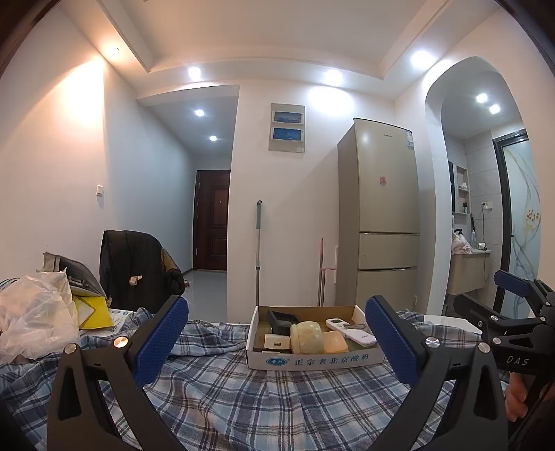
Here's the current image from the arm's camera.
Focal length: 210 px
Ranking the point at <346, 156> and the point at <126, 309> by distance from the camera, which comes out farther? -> point at <346, 156>
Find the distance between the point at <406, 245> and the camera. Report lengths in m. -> 1.32
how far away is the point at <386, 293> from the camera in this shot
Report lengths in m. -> 1.33
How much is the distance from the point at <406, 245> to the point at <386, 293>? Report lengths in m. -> 0.37
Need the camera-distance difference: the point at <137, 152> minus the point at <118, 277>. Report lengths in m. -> 0.88
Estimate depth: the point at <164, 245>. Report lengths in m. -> 3.01
